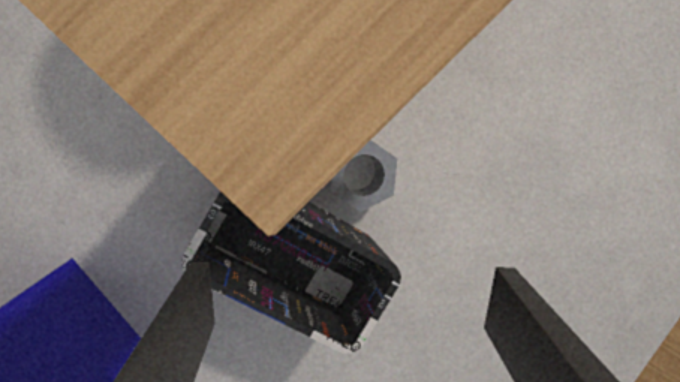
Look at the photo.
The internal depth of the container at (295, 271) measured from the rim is 1.5 inches.
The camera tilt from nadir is 15°.
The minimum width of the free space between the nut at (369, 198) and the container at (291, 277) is 0.4 inches.
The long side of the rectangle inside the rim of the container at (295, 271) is 3.2 inches.
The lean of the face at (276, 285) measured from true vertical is 1°.
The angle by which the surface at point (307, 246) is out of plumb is 90°.
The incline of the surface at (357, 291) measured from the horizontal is 90°.
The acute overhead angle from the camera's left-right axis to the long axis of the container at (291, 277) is 31°.
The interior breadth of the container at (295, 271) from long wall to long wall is 1.5 inches.
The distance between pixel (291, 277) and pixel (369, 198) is 2.4 inches.
